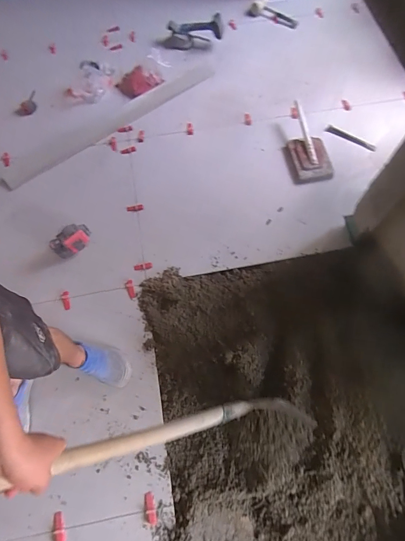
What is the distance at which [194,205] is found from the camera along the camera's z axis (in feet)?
4.835

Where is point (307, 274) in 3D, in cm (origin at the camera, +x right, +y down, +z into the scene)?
(40.6, 1.6, 124.8)

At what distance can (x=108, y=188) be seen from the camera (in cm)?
146.1

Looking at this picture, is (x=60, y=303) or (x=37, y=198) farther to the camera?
(x=37, y=198)

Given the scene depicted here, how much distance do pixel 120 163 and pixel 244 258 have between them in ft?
2.340

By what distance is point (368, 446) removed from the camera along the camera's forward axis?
106.0 cm

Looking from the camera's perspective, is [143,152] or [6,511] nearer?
[6,511]

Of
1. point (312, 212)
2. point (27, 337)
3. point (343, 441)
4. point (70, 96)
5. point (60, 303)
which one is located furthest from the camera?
point (70, 96)

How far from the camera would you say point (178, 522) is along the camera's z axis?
1.013m

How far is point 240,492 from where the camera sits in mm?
1044

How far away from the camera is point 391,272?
1.146 metres

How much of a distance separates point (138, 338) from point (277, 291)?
21.90 inches

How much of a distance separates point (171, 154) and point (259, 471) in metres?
1.322

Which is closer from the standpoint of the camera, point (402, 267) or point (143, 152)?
point (402, 267)

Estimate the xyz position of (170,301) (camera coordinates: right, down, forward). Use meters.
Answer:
(-0.122, 0.117, 1.260)

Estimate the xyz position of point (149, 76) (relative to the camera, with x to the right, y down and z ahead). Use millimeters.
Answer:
(-250, -927, 1563)

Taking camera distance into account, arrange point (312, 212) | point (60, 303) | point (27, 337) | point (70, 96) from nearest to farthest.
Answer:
point (27, 337), point (60, 303), point (312, 212), point (70, 96)

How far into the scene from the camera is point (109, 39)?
178.1 cm

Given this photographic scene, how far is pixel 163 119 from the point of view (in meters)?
1.688

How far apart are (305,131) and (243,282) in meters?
0.806

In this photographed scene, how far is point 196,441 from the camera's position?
1.076 meters

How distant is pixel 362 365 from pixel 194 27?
181.1 cm

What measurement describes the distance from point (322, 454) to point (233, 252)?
2.549 ft
